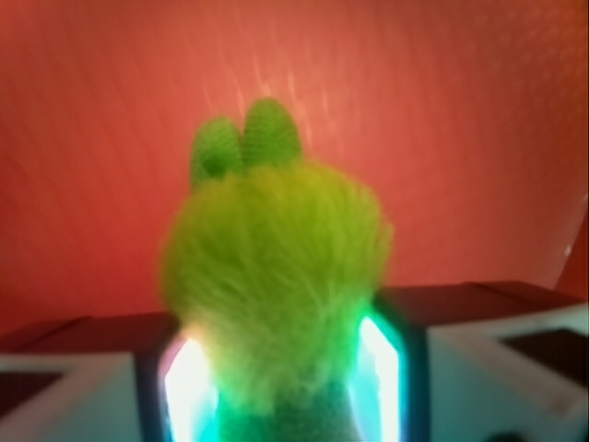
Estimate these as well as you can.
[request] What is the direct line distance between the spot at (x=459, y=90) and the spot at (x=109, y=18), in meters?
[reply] 0.121 meters
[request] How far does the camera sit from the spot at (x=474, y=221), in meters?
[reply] 0.112 meters
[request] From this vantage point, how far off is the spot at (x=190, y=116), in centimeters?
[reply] 9.6 centimeters
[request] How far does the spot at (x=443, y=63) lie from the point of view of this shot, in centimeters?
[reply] 10.3 centimeters
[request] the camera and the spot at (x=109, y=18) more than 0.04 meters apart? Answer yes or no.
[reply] yes
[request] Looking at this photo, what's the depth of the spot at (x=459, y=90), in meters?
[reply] 0.105 meters
